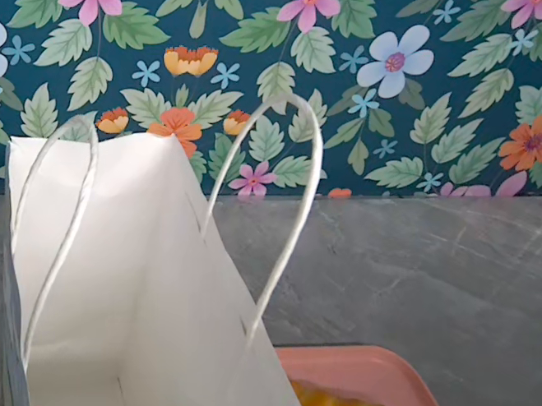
Prompt: Which lies at the greater depth: the paper bag at (x=129, y=286) or the point at (x=419, y=127)?
Response: the point at (x=419, y=127)

Prompt: How much is the distance from the point at (x=39, y=229) to the paper bag at (x=129, y=286)?
Response: 10.8 centimeters

Prompt: What's the camera depth reading for the point at (x=39, y=229)?
Response: 34.0 centimeters

Prompt: depth from camera for the point at (x=56, y=140)
Response: 31.6 centimeters

Prompt: Please identify which of the point at (x=539, y=380) and the point at (x=479, y=140) is nearest the camera.
Response: the point at (x=539, y=380)

Prompt: In this image, is the point at (x=275, y=130) over 30 centimeters away from the camera?
Response: yes

Prompt: What depth does the camera see the point at (x=240, y=57) at?
Response: 65.9 centimeters

